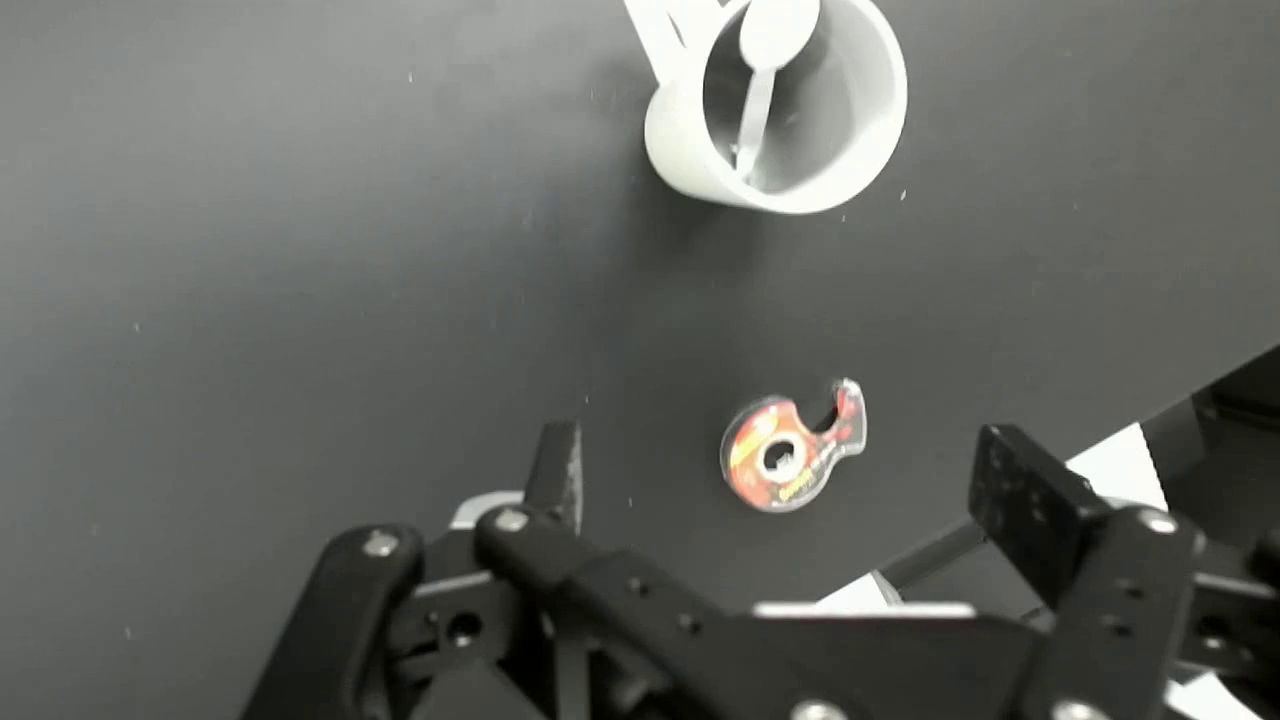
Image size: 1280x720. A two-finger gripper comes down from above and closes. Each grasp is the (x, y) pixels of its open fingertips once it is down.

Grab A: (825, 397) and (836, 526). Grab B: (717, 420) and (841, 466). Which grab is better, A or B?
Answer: B

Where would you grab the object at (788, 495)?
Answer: [[773, 379], [796, 512]]

